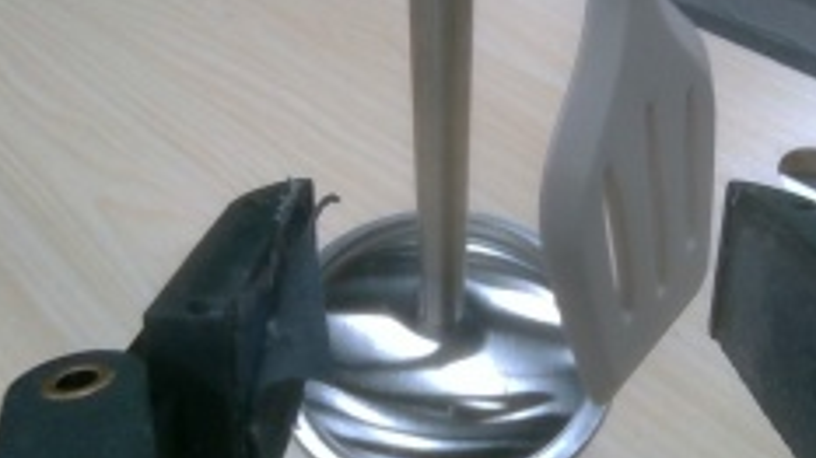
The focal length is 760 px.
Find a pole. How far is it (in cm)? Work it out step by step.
Pixel: (443, 26)
Edge pixels: (411, 50), (471, 50)
Apparent size = 471 - 411 = 60 px
True size: about 1.7 cm
Distance = focal length * true size / apparent size = 760 * 1.7 / 60 = 21.5 cm
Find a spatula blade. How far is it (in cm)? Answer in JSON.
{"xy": [635, 148], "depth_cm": 18.2}
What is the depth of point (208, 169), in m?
0.408
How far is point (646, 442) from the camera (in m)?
0.299
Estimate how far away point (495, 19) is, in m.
0.515
